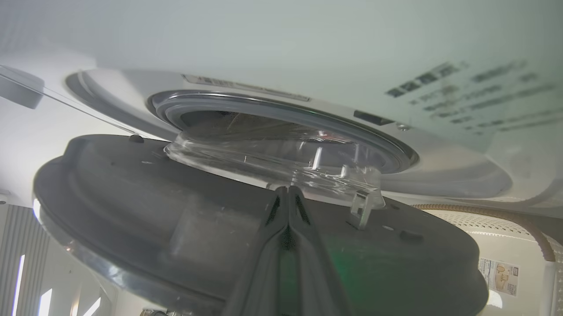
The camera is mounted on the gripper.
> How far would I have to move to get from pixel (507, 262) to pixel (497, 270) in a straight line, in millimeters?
approx 26 millimeters
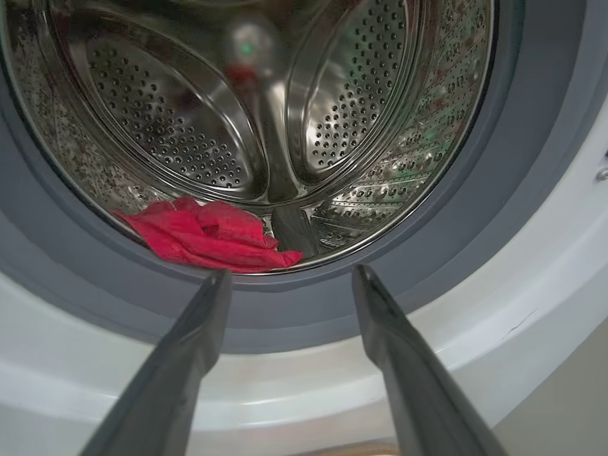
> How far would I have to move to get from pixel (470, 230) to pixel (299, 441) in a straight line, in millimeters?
approx 246 millimeters
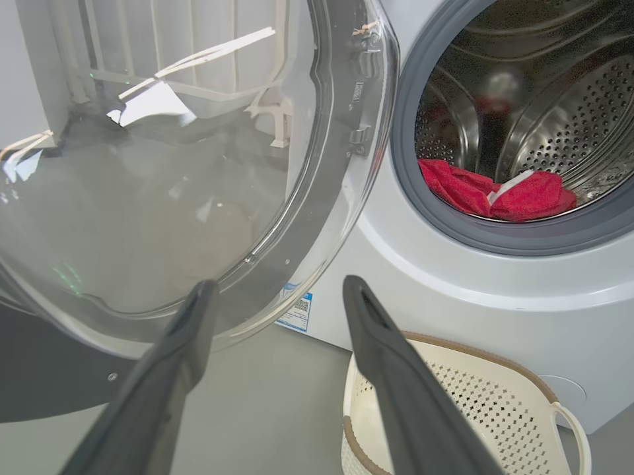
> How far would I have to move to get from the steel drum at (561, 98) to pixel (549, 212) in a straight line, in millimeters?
approx 294 millimeters
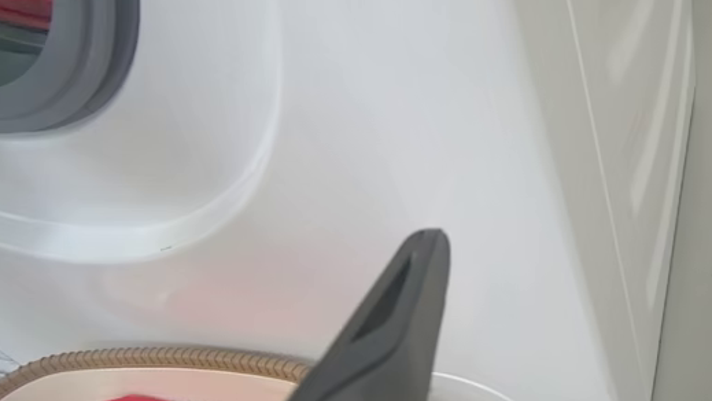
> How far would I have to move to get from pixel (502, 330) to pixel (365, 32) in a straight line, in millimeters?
approx 163 millimeters
